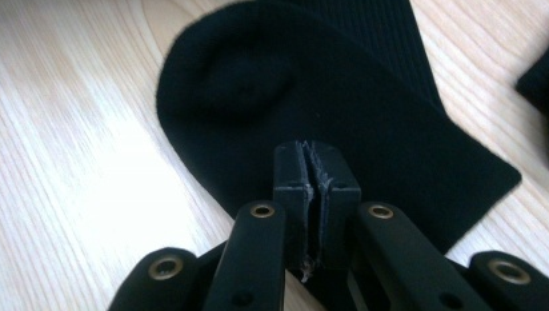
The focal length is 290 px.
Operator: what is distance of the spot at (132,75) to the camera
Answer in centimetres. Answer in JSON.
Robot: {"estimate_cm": 13}
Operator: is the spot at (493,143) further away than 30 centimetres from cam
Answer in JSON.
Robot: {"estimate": false}
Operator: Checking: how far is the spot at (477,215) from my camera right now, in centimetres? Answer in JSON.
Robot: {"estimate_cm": 11}
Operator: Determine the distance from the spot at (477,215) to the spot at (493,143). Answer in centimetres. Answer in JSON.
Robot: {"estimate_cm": 4}
